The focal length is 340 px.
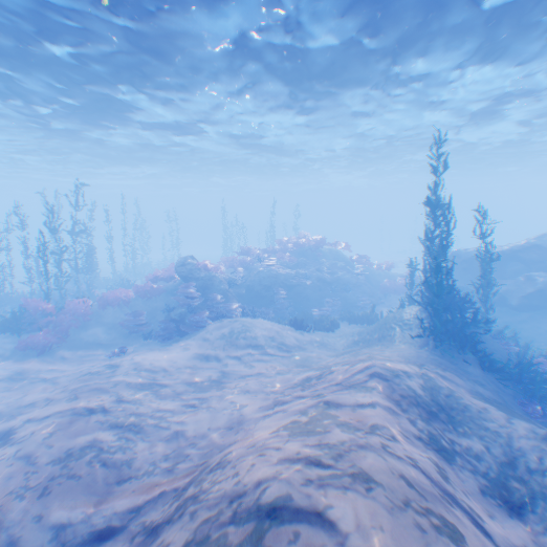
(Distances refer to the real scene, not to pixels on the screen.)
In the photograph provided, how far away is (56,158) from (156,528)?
39.7 metres

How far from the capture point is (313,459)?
400cm

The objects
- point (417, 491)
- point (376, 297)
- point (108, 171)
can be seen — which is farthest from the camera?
point (108, 171)

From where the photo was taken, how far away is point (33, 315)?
1618 centimetres

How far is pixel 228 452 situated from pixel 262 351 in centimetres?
754

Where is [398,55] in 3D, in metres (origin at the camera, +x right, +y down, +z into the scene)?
(5.24, -9.27, 14.02)

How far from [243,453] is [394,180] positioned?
214 feet

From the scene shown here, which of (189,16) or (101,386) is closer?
(101,386)

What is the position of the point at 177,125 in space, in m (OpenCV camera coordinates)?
(-6.95, -10.67, 22.92)

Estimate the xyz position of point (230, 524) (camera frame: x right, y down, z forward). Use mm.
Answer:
(-427, 2335, 3283)

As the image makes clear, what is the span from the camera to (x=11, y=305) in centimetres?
2202

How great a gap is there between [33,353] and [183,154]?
2477 cm

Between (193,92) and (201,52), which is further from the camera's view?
(193,92)

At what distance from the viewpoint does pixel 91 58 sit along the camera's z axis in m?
12.9

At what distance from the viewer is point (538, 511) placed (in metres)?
5.51

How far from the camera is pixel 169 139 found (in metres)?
27.0

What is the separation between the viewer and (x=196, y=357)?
12.2 m

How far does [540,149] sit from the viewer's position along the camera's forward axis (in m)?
36.0

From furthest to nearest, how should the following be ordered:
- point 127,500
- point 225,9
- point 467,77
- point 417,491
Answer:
1. point 467,77
2. point 225,9
3. point 127,500
4. point 417,491

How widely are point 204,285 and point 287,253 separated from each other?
7802 millimetres

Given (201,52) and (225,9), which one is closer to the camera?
(225,9)

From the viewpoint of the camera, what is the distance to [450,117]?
23.6 meters

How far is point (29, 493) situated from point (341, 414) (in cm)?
549
